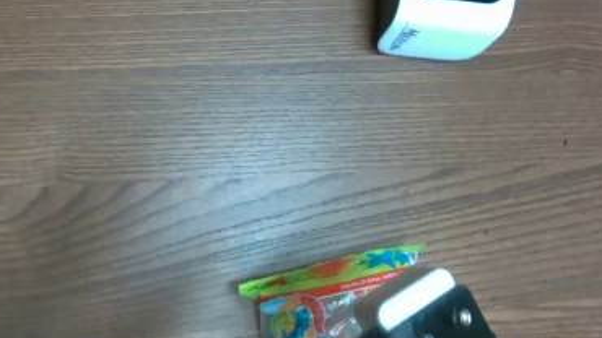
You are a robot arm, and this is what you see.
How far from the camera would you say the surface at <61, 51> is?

39.8 cm

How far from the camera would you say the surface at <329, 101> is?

44.5 cm

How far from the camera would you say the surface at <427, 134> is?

46.2 cm

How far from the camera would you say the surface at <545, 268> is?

47.3 cm

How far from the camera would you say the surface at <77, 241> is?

38.2 cm

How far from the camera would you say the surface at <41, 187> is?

38.1 cm

